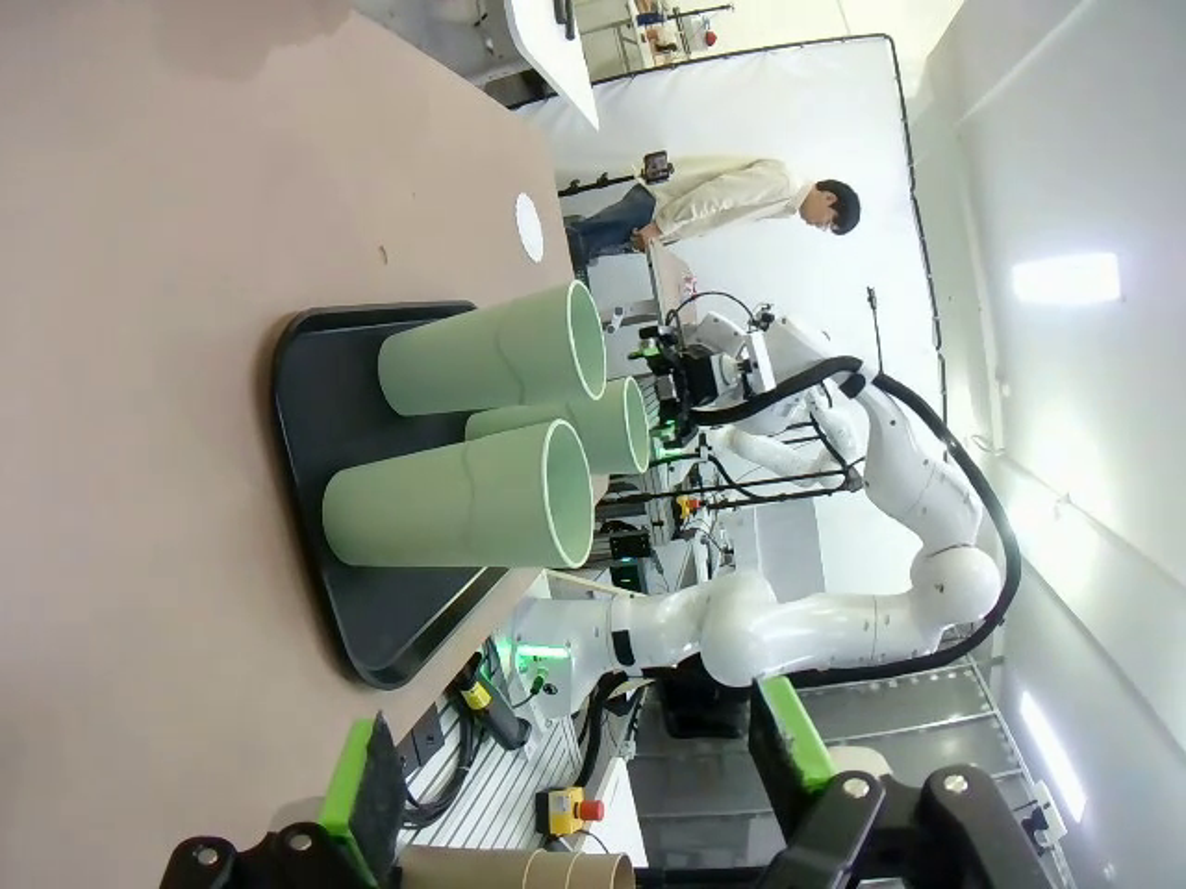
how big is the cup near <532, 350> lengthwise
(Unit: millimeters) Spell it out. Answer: one hundred sixty-six millimetres
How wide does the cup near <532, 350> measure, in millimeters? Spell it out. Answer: sixty-seven millimetres
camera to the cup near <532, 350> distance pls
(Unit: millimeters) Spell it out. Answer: four hundred twenty-two millimetres
